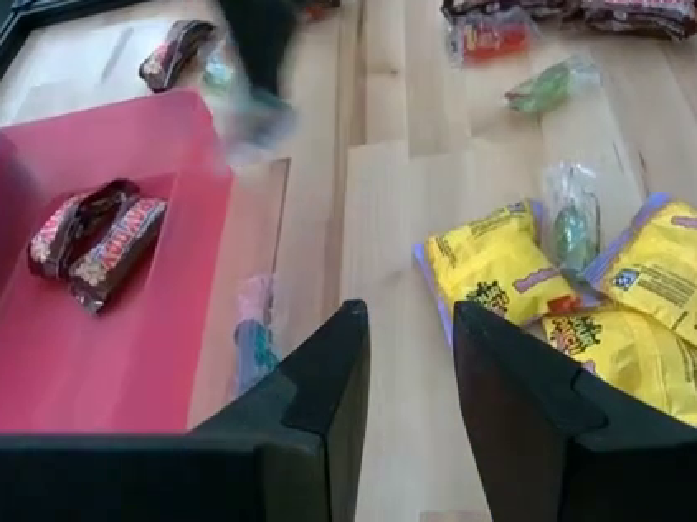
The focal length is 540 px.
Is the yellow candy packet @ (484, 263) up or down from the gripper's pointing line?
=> Down
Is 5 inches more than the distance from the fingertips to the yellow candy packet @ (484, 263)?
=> No
